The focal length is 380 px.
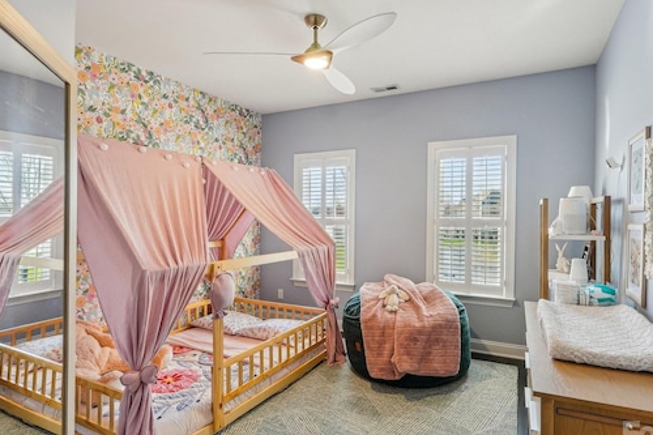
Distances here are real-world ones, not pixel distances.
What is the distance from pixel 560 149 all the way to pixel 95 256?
3733 millimetres

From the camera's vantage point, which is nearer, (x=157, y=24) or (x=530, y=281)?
(x=157, y=24)

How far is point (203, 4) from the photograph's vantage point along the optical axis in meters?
2.42

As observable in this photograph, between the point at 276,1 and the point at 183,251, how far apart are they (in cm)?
162

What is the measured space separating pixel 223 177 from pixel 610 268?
2720 mm

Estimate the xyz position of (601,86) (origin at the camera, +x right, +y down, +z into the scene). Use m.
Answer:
(2.22, -1.05, 3.00)

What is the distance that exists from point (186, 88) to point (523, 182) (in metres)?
3.51

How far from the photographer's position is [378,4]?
2385 mm

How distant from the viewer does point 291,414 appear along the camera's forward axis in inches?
106

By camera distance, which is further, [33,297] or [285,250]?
[285,250]

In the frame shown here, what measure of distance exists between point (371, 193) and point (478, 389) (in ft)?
7.37

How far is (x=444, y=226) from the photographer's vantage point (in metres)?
3.96

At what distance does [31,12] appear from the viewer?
1.04m

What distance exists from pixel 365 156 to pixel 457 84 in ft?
4.03

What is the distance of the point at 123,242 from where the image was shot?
1.93 m

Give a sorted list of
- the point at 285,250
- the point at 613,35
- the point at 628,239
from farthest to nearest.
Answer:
1. the point at 285,250
2. the point at 613,35
3. the point at 628,239

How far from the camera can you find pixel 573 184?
3399 millimetres

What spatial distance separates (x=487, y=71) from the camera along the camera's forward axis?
346cm

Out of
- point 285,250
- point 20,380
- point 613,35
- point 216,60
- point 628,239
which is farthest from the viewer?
point 285,250

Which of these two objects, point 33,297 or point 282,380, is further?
point 282,380

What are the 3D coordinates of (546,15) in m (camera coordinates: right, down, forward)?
(1.46, -1.34, 2.48)

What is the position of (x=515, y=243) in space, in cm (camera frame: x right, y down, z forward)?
(183, 25, 362)

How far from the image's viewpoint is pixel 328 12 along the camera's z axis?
2.48 meters
